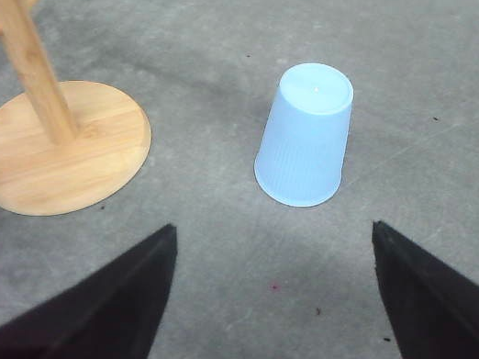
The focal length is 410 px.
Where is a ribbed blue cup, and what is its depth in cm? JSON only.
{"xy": [298, 162], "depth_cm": 33.8}
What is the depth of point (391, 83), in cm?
49.5
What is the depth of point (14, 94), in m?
0.426
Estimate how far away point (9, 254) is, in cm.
32.1
